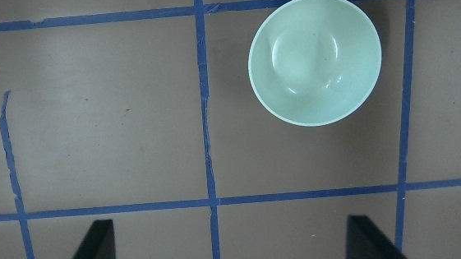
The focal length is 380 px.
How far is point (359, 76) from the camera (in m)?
0.41
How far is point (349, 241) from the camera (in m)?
0.14
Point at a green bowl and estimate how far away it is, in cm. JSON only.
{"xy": [315, 55], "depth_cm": 44.0}
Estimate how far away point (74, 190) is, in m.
0.48
